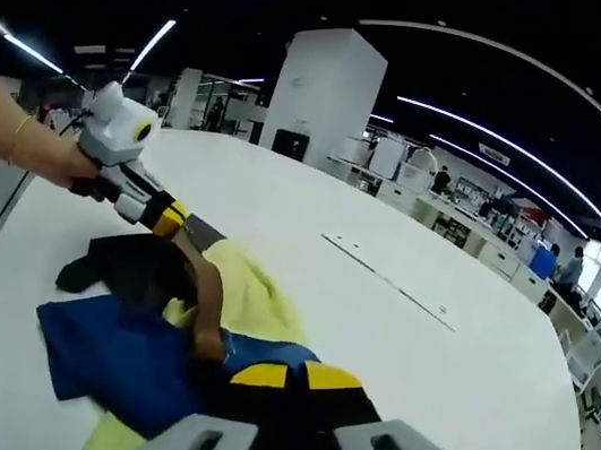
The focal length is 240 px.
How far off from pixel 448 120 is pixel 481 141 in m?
1.096

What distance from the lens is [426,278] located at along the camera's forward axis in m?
0.413

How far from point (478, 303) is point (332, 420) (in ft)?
1.678

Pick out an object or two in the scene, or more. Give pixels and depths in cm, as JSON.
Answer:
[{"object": "long thin white strip", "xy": [387, 277], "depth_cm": 36.4}]

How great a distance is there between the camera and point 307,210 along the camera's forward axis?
0.548 m

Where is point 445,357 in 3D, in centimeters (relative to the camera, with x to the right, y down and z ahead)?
(18.2, 15.7, 22.1)

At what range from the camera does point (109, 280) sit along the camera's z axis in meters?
0.174

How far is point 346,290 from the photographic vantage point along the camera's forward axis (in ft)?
0.991

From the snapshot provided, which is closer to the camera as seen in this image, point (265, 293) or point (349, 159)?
point (265, 293)

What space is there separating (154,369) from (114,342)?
3.6 centimetres

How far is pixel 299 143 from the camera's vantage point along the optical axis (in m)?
2.620

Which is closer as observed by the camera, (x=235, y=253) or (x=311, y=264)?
(x=235, y=253)

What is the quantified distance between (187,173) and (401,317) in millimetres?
566

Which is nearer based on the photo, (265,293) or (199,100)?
(265,293)

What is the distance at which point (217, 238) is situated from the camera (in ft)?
0.687

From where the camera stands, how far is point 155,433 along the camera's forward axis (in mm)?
73

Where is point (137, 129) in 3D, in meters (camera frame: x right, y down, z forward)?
(-0.154, -0.097, 0.178)

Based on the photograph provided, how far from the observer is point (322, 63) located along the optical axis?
8.254ft
